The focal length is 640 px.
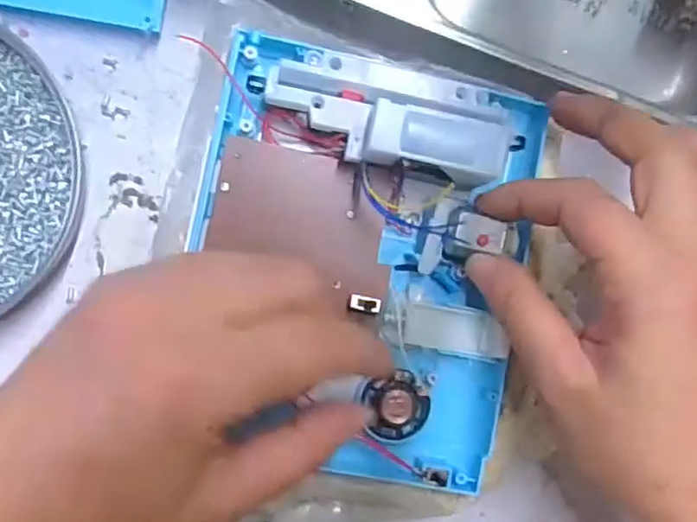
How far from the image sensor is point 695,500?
0.197 meters

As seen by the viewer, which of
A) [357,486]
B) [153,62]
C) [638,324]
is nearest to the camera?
[638,324]

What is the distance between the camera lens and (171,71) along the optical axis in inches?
11.43

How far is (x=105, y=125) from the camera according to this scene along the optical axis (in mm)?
285

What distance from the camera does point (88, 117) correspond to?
0.284m

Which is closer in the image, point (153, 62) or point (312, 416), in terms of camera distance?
point (312, 416)

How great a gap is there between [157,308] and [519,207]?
0.136m

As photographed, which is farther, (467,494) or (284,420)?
(467,494)

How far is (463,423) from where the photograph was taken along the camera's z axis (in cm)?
26.5

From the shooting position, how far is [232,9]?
0.262 metres

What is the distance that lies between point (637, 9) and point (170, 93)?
227 mm

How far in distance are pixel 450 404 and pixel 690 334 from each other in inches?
3.92

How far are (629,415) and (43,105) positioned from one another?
25.5cm

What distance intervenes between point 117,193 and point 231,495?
15.4cm

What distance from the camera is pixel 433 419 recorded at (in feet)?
0.861

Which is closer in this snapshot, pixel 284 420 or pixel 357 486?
pixel 284 420

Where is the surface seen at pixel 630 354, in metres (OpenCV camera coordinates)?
(0.087, 0.029, 0.198)

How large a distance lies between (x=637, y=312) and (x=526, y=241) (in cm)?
6.6

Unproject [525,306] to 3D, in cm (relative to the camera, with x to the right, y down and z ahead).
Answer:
(6.3, 1.6, 22.9)

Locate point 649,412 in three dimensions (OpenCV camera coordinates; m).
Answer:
(0.092, 0.046, 0.196)

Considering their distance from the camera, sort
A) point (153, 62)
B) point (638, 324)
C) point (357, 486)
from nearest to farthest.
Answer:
point (638, 324)
point (357, 486)
point (153, 62)

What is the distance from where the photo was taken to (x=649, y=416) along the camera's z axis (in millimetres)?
196

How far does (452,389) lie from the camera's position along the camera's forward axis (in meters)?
0.263
